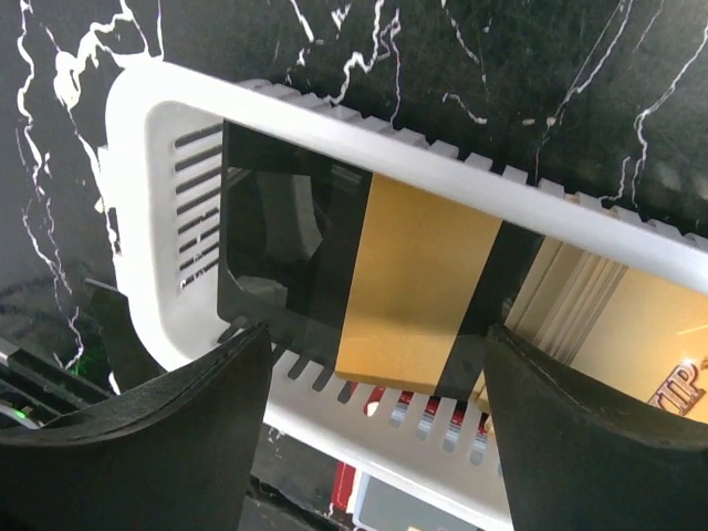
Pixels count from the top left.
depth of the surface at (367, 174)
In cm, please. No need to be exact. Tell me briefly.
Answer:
Close to 13 cm.
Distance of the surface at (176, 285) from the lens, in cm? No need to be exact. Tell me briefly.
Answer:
16 cm from the camera.
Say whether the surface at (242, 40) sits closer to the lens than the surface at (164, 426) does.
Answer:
no
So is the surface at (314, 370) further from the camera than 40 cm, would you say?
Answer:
no
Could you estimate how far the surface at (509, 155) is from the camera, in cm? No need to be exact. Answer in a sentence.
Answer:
Its depth is about 13 cm.
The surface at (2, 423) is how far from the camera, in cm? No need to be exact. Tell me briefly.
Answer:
Depth: 31 cm.
